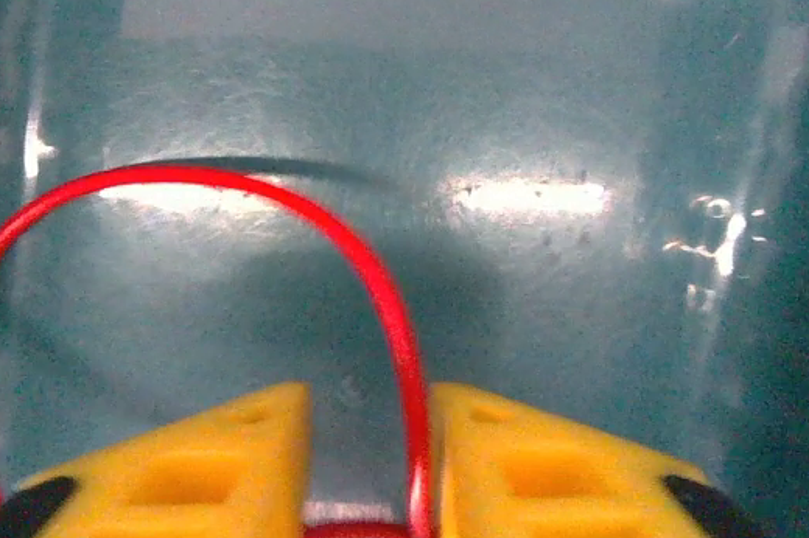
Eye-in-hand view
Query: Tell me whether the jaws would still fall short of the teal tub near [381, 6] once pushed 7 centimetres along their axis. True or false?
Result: false
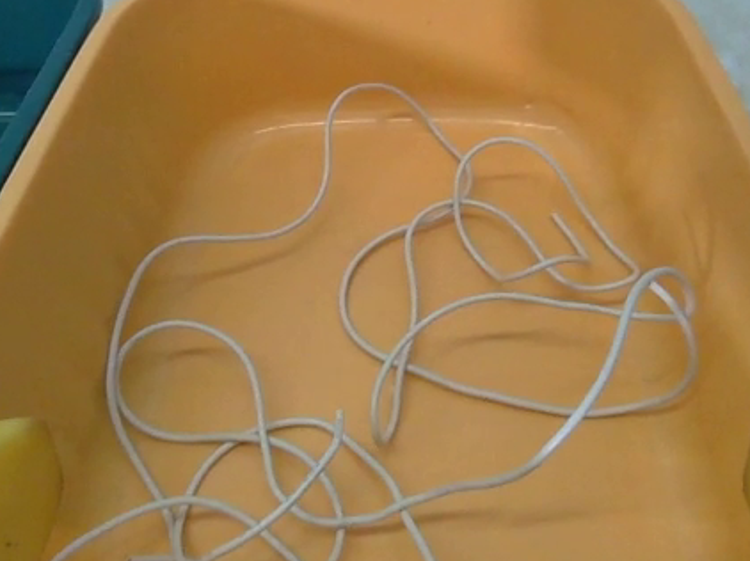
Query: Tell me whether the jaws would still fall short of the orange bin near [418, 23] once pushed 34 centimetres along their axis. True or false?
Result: false
